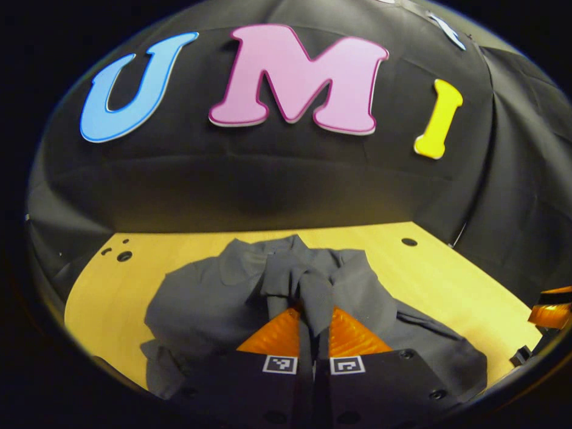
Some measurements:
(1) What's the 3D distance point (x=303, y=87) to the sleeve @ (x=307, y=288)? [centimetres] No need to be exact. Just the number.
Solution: 40
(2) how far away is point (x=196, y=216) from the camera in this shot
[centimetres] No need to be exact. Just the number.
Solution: 49
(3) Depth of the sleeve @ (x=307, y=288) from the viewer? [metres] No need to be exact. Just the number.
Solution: 0.13
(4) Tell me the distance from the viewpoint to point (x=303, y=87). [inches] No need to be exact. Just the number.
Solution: 13
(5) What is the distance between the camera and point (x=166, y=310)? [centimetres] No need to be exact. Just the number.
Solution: 26
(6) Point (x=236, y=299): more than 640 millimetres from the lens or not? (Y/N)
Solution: N
